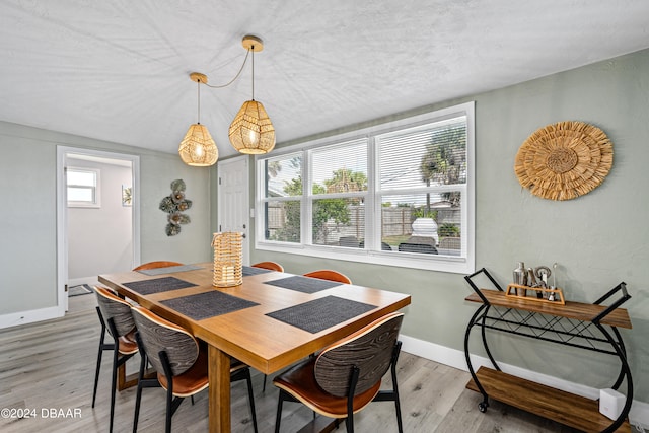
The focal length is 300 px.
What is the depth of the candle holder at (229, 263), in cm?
201.0
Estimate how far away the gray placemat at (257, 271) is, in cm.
260.5
